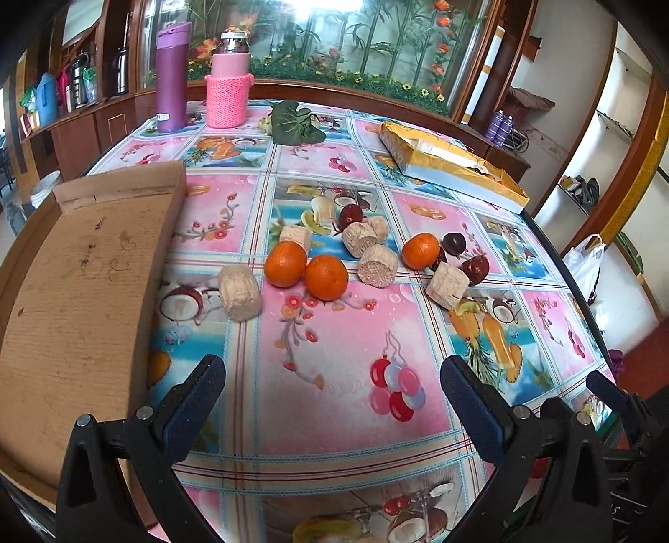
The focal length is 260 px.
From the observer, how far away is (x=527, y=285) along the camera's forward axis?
267mm

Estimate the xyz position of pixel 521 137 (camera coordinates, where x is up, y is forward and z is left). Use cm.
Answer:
(93.8, 114.0, -122.2)

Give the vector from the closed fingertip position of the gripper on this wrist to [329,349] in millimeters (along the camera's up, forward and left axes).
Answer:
(-10, 34, 2)

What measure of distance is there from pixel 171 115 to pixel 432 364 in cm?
54.3

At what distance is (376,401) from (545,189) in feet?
5.728

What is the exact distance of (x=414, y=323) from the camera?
0.192 m

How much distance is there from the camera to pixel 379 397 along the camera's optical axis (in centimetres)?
14.9

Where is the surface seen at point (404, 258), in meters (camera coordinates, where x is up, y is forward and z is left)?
(0.020, 0.223, -0.063)

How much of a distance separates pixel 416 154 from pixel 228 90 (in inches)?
12.91

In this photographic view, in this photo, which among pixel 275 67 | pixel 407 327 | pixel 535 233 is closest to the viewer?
pixel 407 327

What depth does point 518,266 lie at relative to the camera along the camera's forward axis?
0.289 metres

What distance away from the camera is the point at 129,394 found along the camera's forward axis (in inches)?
3.43

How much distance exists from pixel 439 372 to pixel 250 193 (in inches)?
9.70

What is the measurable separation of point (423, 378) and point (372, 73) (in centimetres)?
144.5

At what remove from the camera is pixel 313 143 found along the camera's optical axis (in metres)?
0.377

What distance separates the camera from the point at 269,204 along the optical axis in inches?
9.81

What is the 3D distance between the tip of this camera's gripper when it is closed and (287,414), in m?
0.049

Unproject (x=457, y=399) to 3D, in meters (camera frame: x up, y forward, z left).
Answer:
(-0.048, 0.087, -0.050)

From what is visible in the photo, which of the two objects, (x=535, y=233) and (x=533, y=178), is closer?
(x=535, y=233)

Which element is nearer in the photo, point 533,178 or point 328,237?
point 328,237

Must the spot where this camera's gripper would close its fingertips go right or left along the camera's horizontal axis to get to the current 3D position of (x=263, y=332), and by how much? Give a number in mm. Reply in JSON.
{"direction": "left", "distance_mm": 46}

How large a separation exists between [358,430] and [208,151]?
15.10 inches

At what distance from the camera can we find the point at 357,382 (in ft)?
0.502

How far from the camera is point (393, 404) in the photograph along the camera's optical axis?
0.482ft

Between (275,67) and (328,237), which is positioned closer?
(328,237)

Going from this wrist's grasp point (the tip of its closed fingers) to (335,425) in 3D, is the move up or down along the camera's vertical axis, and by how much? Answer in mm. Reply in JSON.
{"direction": "down", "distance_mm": 49}

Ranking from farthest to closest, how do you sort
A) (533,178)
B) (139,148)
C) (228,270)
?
(533,178) > (139,148) > (228,270)
